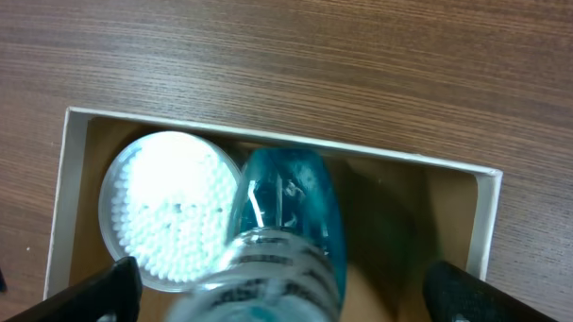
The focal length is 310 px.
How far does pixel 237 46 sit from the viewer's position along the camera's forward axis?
9.18 inches

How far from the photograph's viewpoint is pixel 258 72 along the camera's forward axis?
231 millimetres

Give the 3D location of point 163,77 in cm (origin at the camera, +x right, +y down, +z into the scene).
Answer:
(-9.7, -6.6, 24.3)

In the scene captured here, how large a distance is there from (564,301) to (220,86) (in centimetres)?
28.1

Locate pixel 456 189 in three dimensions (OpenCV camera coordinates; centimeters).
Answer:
(11.8, 2.0, 21.0)

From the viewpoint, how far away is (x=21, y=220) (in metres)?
0.264

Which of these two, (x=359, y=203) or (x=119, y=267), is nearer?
(x=119, y=267)

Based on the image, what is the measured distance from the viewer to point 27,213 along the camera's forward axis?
0.864ft

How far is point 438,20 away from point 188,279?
23.0 centimetres

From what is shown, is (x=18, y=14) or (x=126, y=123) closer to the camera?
(x=126, y=123)

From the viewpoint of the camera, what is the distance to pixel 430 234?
21.2 centimetres

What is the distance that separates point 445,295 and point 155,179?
135 mm

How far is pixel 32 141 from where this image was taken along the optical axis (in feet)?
0.861

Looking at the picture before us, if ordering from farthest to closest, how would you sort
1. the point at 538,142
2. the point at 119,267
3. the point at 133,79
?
the point at 133,79
the point at 538,142
the point at 119,267

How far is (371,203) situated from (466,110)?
0.300 feet

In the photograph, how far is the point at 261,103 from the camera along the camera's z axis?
0.758 feet

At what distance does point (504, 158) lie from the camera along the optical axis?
20.5 cm

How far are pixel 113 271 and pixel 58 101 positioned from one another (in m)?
0.244

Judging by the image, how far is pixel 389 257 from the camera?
216 millimetres

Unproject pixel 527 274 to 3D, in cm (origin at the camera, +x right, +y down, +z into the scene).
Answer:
(16.3, 7.6, 20.3)

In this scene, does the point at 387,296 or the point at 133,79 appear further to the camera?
the point at 133,79

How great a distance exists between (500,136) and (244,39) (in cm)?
19.6

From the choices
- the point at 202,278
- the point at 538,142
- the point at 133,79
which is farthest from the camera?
the point at 133,79
